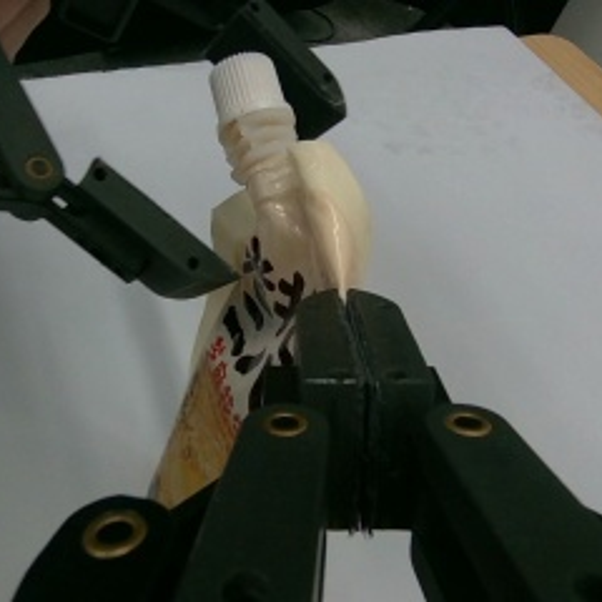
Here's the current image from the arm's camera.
the cap distance from lens: 4 inches
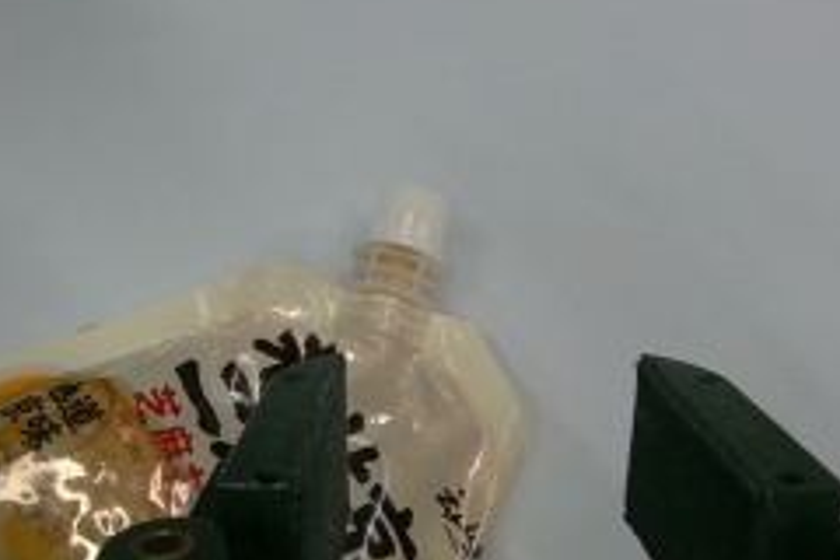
the cap distance from lens: 7 inches
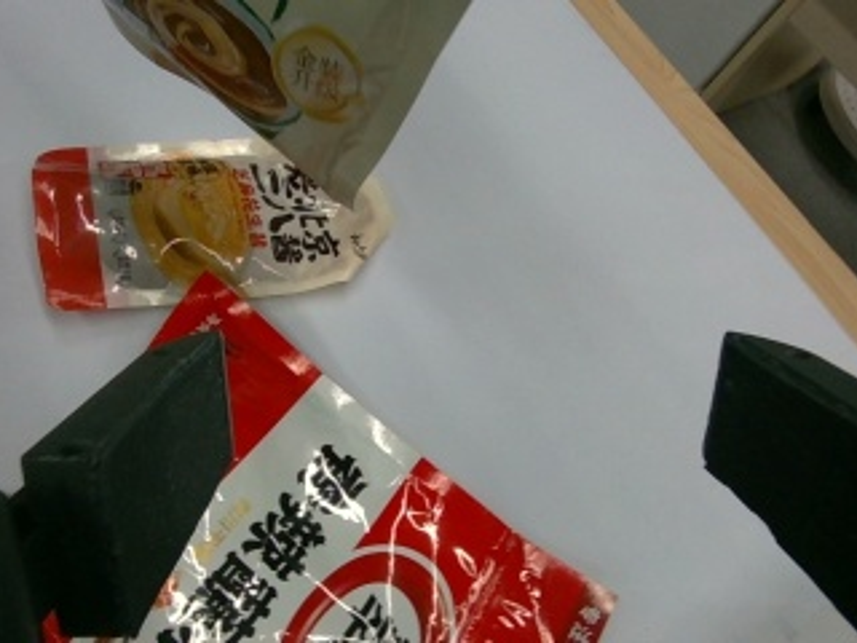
the orange spouted pouch near (156, 212) distance from lens: 10 inches
